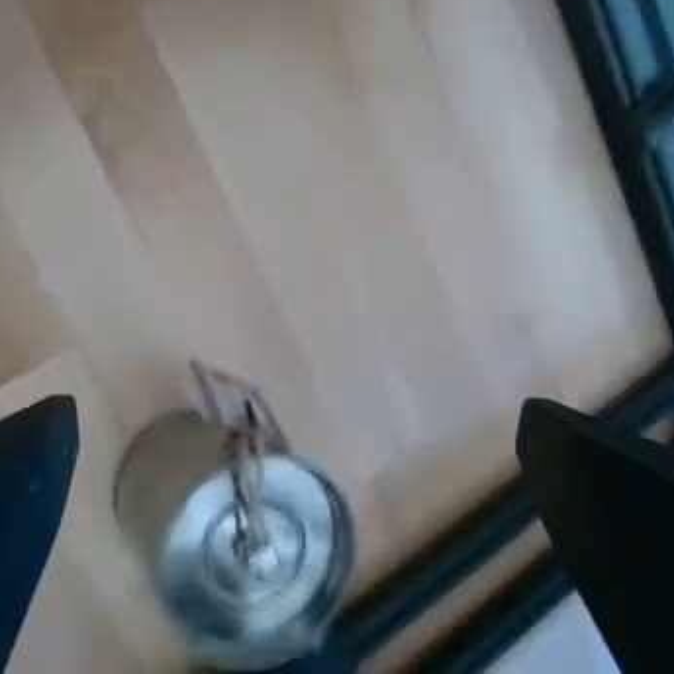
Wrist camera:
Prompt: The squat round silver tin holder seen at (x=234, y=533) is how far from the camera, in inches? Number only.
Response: 8.7

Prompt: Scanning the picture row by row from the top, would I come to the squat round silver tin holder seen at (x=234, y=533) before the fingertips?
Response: no

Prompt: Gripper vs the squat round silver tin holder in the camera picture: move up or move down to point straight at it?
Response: down

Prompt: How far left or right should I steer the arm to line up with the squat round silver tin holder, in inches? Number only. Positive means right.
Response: -0.6

